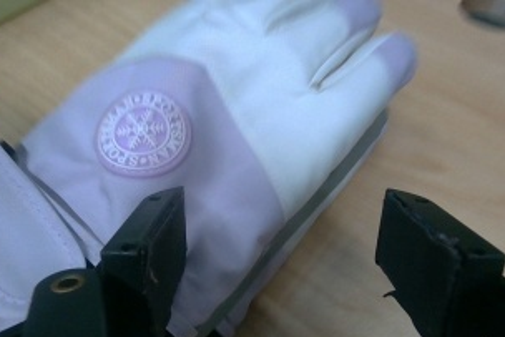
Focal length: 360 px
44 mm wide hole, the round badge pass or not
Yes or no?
yes
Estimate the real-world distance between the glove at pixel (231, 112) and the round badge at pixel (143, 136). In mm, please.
27 mm
